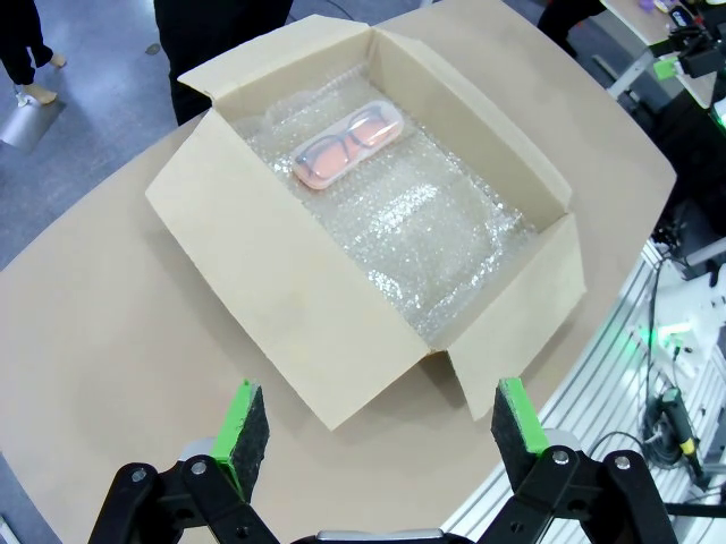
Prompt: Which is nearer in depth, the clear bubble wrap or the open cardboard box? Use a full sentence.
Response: Looking at the clear bubble wrap and the open cardboard box, the camera sits closer to the open cardboard box.

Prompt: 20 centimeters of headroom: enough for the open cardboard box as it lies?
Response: Yes.

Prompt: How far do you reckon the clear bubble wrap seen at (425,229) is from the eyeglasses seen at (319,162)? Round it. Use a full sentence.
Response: In the real scene, the clear bubble wrap seen at (425,229) and the eyeglasses seen at (319,162) are separated by 16 centimeters, point to point.

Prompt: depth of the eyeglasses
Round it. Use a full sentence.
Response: The camera is separated from the eyeglasses by 49 centimeters.

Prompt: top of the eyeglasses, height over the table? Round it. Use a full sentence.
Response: The top of the eyeglasses is 3 centimeters above the table.

